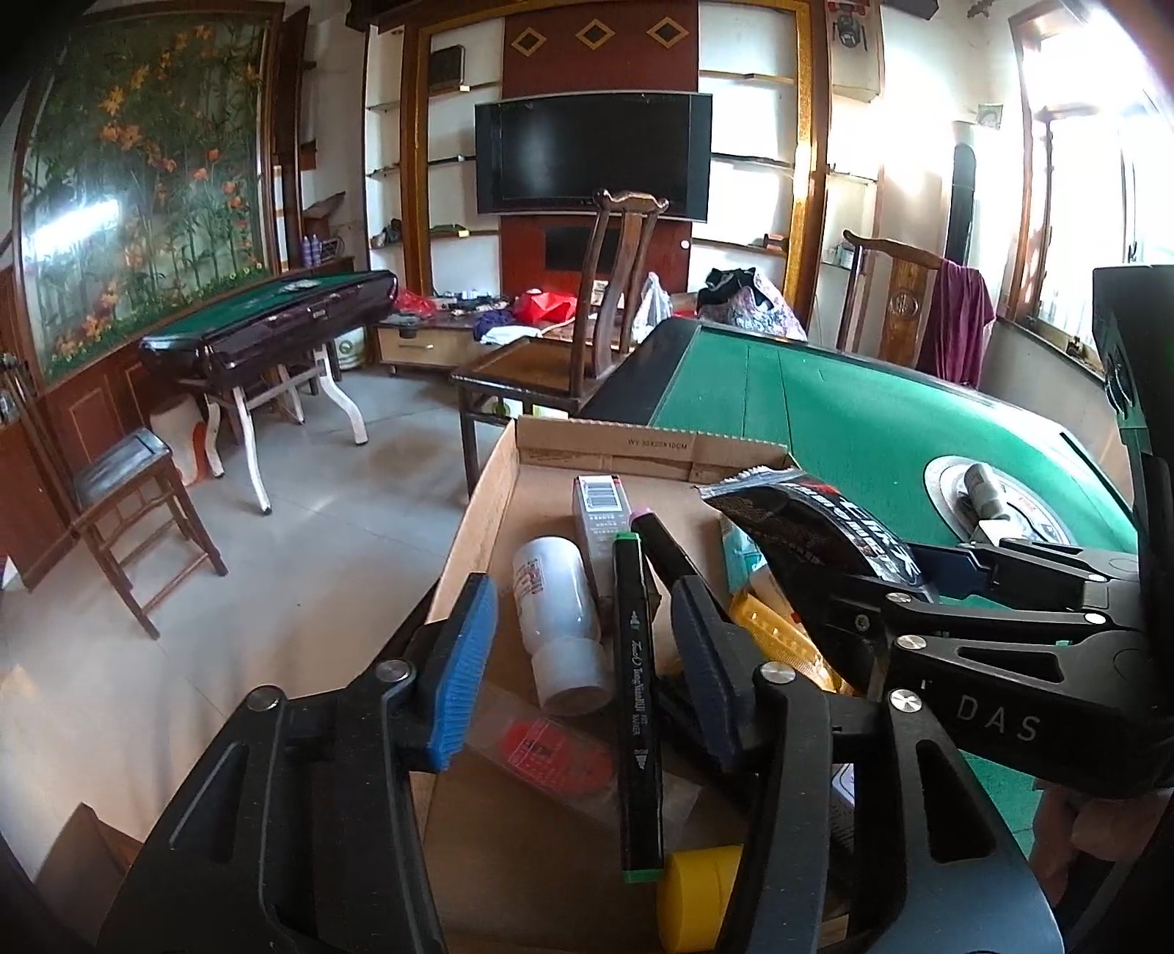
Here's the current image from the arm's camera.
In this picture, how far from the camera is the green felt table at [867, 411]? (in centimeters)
47.9 centimeters

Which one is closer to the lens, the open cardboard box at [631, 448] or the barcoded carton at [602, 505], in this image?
The barcoded carton

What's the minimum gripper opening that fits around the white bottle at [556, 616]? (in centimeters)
3.1 centimeters

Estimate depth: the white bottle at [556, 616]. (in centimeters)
17.5 centimeters

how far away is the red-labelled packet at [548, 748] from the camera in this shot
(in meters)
0.152 meters

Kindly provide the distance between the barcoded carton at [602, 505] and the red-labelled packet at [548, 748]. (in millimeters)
128 millimeters

